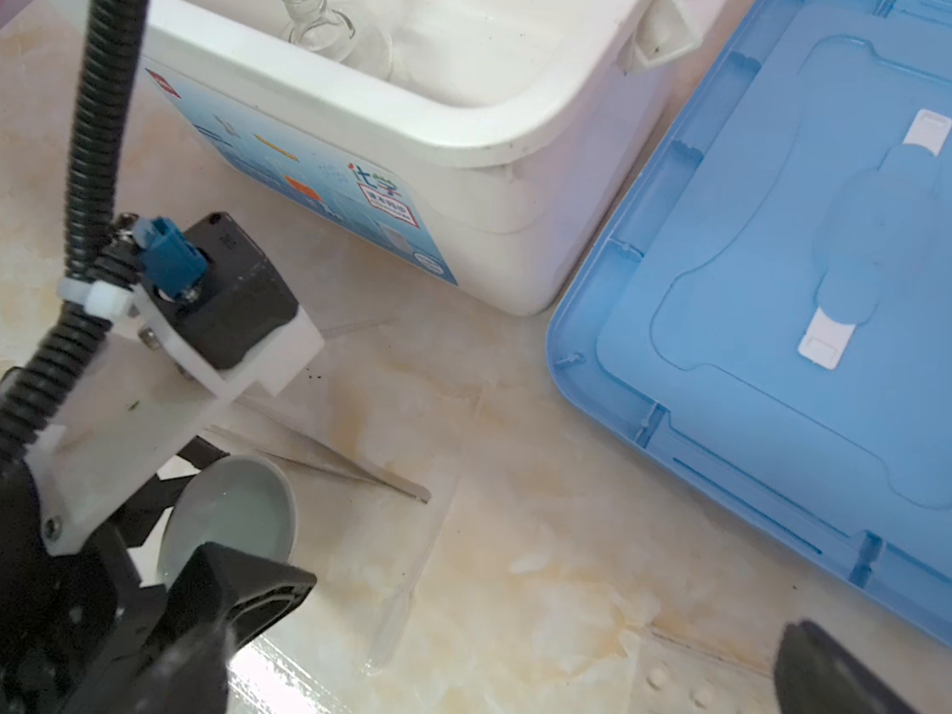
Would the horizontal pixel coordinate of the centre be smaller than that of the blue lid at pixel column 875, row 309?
yes
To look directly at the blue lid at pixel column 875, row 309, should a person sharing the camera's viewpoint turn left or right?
right
